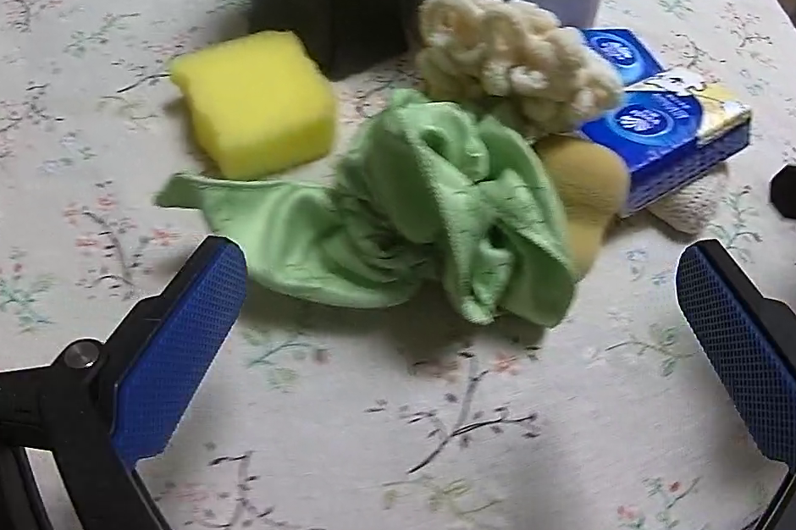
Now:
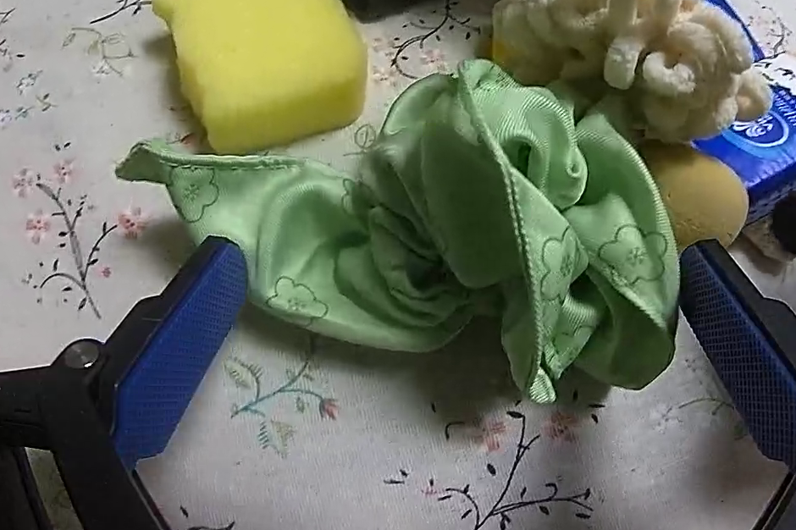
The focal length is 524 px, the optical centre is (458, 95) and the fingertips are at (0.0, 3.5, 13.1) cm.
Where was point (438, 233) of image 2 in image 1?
[387, 204]
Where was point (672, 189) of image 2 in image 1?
[562, 166]
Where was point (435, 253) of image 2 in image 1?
[389, 222]
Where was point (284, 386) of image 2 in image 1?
[287, 342]
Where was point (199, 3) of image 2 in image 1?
[206, 73]
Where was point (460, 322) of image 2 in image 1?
[415, 278]
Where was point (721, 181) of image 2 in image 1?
[603, 160]
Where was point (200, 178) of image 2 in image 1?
[221, 197]
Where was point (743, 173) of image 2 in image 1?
[631, 158]
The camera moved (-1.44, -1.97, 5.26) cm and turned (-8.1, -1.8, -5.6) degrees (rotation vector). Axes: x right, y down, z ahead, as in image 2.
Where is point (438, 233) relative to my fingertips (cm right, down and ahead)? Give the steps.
Match in image 1: (387, 204)
Lens distortion: small
Without the rotation = (387, 204) rotated by (8.1, 1.8, 5.6) degrees = (398, 122)
Disparity in y = 122 - 233 = -111 px
Pixels from centre = 122 - 95 = 27 px
Depth = (focal length * move down - pixels from centre * move ahead) / disparity = (524 * (-1.97) - 27 * 5.26) / (-111) = (-1032.28 - 142.02) / (-111) = -1174.3 / (-111) = 10.6 cm
Right of the camera = (x - centre x) * depth / focal length = (438 - 458) * 10.6 / 524 = -0.4 cm
Down from the camera = (y - centre y) * depth / focal length = (233 - 95) * 10.6 / 524 = 2.8 cm
From the fingertips = (right, down, depth) - fingertips = (-0.4, 2.8, 10.6) - (0.0, 3.5, 13.1) = (-0.4, -0.7, -2.5) cm
If I closed now, would that point be between the fingertips? maybe
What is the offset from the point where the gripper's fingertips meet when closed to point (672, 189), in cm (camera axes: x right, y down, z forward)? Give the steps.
Match in image 1: (562, 166)
Lens distortion: too large to triangulate
Estimated depth ~ 12.3 cm
Right of the camera ~ 5.4 cm
Down from the camera ~ 2.4 cm
From the fingertips = (right, down, depth) - fingertips = (5.4, 2.4, 12.3) - (0.0, 3.5, 13.1) = (5.4, -1.1, -0.8) cm
If I closed now, would that point be between the fingertips? no
